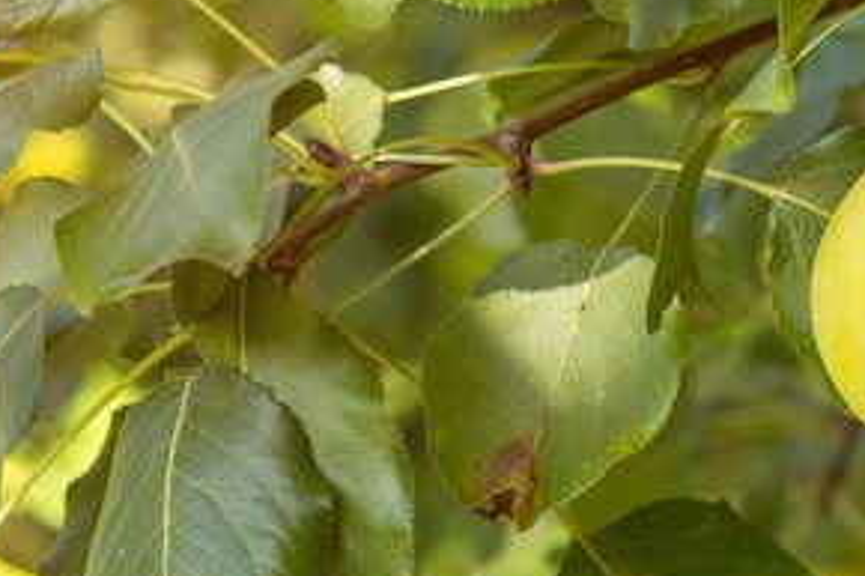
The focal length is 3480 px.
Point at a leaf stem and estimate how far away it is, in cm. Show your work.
Position in the image: (672, 168)
Opposite edges: (535, 162), (827, 213)
Apparent size = sqrt((827 - 535)^2 + (213 - 162)^2) = 296 px
Physical size ≈ 6.1 cm
Distance from the camera = focal length * physical size / apparent size = 3480 * 6.1 / 296 = 71.7 cm
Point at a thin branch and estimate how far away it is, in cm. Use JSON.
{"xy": [696, 58], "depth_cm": 71.1}
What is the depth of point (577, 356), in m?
0.675
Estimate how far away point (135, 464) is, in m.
0.645
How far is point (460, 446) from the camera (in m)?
0.668
